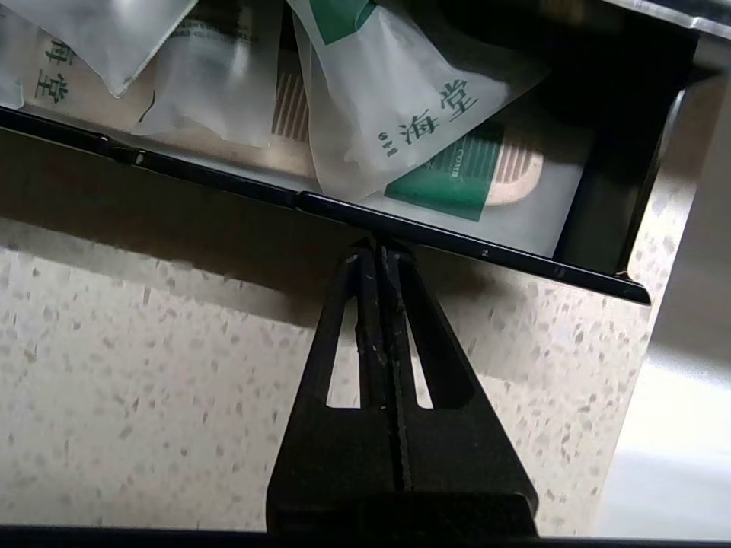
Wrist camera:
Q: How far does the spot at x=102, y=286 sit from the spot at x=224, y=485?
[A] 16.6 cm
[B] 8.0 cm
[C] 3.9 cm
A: B
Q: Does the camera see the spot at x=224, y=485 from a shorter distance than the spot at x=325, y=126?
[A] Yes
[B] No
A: B
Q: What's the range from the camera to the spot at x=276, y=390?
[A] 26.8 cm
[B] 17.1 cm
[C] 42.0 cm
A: B
